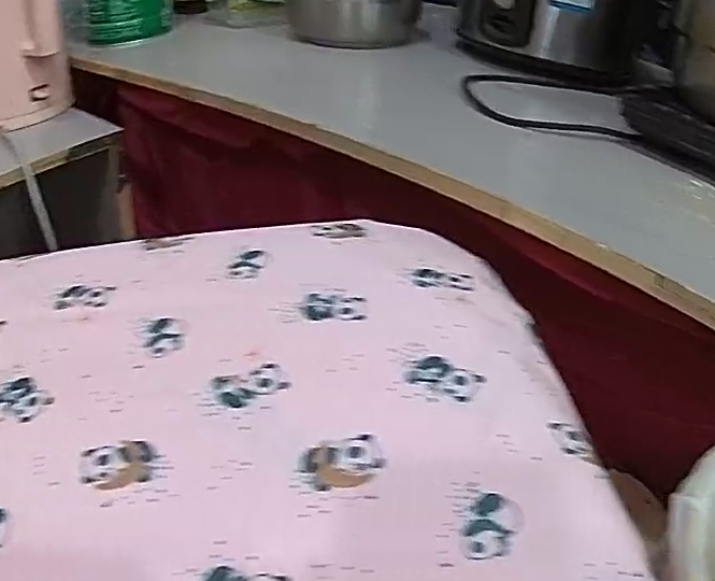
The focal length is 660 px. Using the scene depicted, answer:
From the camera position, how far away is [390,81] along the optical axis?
0.67m

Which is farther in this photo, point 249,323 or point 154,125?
point 154,125

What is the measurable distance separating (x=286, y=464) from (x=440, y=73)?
0.55m

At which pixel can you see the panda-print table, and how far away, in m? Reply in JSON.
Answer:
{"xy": [172, 476], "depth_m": 0.277}

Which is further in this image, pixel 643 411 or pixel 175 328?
pixel 643 411

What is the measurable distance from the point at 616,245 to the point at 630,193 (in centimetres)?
10.1

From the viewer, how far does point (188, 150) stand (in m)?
0.82

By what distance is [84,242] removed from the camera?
2.514ft

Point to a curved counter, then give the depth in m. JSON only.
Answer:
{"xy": [602, 174], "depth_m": 0.510}

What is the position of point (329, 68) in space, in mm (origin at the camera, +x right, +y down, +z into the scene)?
(-32, -249, 710)

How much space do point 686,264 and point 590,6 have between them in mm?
421

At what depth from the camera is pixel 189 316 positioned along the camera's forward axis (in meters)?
0.37

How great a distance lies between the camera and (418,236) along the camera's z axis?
0.46m

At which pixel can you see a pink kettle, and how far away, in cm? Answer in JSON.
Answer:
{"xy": [11, 34], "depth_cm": 67.3}

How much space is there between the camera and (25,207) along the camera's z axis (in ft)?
2.16

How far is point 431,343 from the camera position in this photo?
350 millimetres

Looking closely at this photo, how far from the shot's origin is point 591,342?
50.1 cm

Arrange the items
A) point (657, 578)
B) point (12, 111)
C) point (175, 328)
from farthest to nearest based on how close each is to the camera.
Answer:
point (12, 111) > point (175, 328) > point (657, 578)

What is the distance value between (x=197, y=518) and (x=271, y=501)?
3.2cm

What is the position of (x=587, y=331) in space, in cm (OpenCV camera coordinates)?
(17.8, 2.8, 49.3)
